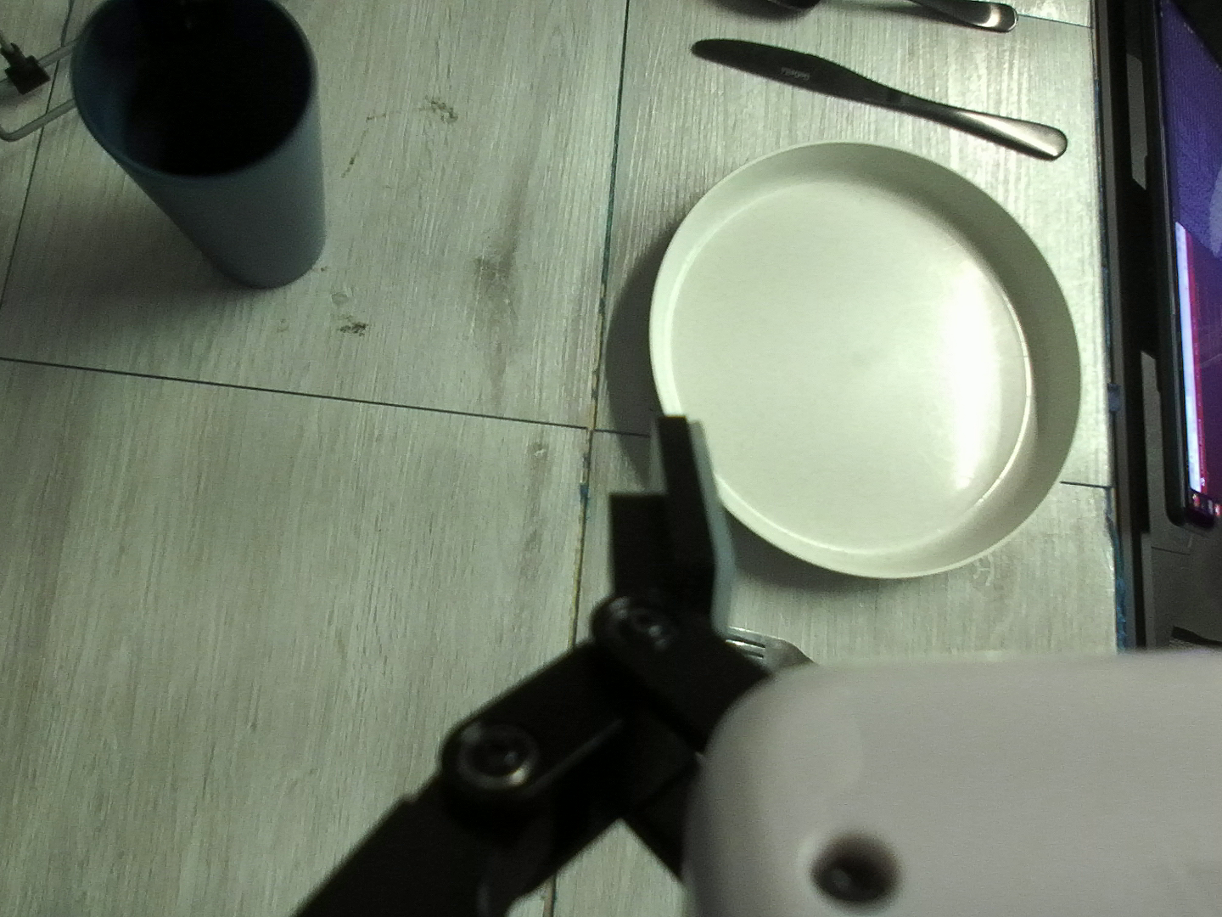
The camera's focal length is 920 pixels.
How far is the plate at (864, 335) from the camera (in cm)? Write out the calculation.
Real size ≈ 25.1 cm
Opposite edges: (747, 166), (991, 548)
Size in pixels = sqrt((991 - 747)^2 + (548 - 166)^2) = 453 px
Distance = focal length * real size / size in pixels = 920 * 25.1 / 453 = 51.0 cm
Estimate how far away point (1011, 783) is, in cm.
7.0
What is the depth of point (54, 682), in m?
0.436
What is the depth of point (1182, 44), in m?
0.608
